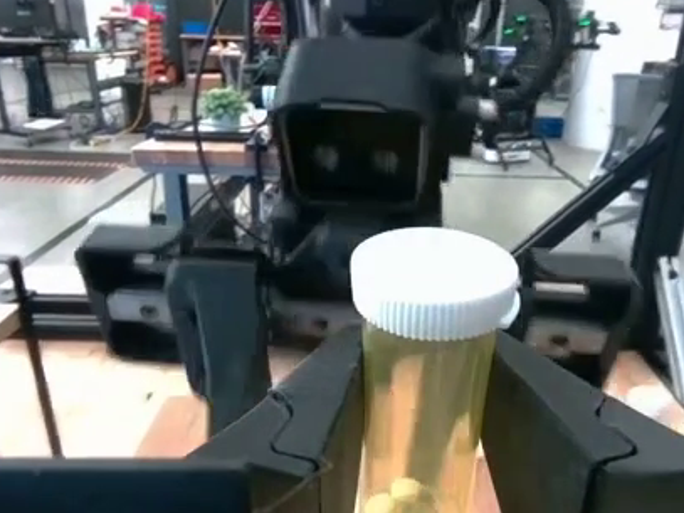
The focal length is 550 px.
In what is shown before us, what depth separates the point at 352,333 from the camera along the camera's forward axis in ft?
0.328

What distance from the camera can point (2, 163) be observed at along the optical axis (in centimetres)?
432.0

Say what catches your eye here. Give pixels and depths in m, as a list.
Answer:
- ribbed white cap (434,285): 0.084 m

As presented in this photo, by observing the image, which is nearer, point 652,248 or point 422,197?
point 422,197

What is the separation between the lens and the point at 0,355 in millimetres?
568

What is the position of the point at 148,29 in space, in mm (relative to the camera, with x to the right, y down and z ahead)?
(-1740, -2053, 5033)

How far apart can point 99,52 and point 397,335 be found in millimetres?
5653

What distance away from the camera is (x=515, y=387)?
79 mm

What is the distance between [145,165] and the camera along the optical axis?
60.58 inches

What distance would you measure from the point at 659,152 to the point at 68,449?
0.571 metres

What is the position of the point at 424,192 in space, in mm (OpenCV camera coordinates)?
(30, -23, 194)

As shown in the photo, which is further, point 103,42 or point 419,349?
point 103,42

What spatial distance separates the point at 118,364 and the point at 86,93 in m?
5.324

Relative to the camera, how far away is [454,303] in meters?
0.080

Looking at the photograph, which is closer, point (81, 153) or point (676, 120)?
point (676, 120)

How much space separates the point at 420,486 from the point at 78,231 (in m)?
3.330

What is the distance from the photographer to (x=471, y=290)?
0.270ft

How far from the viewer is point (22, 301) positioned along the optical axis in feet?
1.166
